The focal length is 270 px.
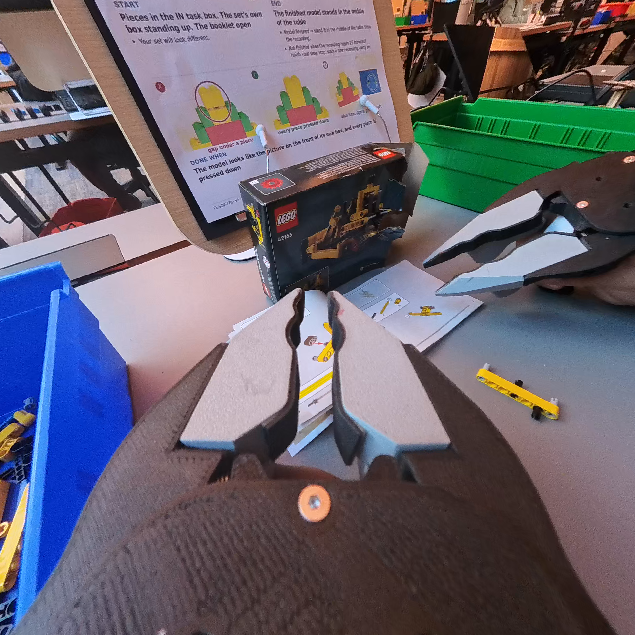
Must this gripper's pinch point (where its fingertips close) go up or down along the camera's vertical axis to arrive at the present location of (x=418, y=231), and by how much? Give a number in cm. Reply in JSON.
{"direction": "up", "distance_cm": 10.6}

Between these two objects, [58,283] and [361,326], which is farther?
[58,283]

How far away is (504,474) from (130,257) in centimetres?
44.4

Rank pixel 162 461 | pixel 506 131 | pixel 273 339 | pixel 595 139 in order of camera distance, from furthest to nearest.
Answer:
pixel 506 131
pixel 595 139
pixel 273 339
pixel 162 461

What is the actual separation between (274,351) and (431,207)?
42.9 centimetres

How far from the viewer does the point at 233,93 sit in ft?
0.783

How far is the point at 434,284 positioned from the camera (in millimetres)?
297

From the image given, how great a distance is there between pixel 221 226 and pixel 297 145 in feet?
0.401

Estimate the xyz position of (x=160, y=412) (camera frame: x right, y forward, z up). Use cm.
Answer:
(-4.2, 7.1, -2.5)

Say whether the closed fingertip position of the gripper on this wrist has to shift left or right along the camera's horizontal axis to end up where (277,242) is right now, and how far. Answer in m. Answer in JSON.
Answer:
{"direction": "left", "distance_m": 0.031}

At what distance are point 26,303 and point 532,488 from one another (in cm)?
27.6

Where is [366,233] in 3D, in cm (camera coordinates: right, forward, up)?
(5.0, 27.3, 8.6)

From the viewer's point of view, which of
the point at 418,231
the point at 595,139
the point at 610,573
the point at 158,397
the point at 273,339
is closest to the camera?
the point at 273,339

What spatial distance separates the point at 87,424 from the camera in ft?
0.444

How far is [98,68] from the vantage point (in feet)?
0.628

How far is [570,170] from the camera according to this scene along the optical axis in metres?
0.210

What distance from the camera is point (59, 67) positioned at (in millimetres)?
1027

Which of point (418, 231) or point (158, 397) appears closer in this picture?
point (158, 397)

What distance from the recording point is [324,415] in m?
0.197

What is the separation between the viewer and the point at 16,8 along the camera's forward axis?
878mm

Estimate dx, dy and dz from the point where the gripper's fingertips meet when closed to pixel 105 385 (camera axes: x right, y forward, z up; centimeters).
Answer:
(-14.1, 2.5, -6.0)

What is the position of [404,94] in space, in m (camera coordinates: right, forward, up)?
(0.114, 0.350, 0.293)

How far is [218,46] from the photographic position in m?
0.226

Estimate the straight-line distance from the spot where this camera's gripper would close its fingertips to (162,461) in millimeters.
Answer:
109

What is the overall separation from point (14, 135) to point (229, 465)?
5.360ft

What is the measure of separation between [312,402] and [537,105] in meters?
0.596
